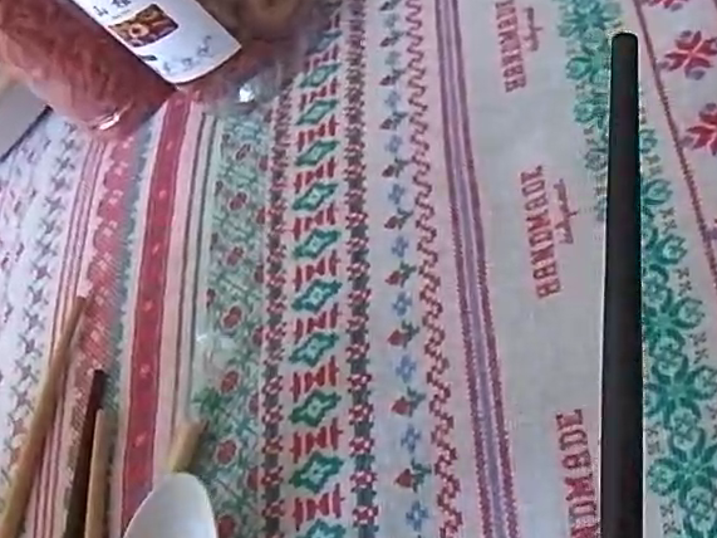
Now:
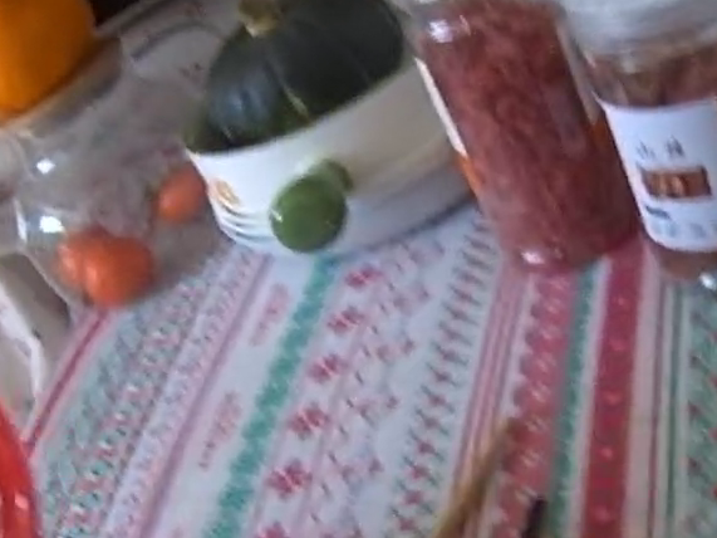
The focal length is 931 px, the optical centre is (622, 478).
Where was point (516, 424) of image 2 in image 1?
[87, 300]
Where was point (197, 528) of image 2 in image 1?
out of view
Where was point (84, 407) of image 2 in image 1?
out of view
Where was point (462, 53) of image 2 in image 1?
out of view
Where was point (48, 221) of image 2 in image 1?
out of view
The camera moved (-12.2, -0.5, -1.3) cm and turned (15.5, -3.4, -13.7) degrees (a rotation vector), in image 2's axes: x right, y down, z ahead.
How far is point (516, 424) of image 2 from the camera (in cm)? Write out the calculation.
Same point in image 1: (87, 300)
Lens distortion: too large to triangulate
Depth by eye ≈ 31.5 cm
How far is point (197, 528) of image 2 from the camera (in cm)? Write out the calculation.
Same point in image 1: out of view, so can't triangulate
Depth by eye ≈ 32.9 cm
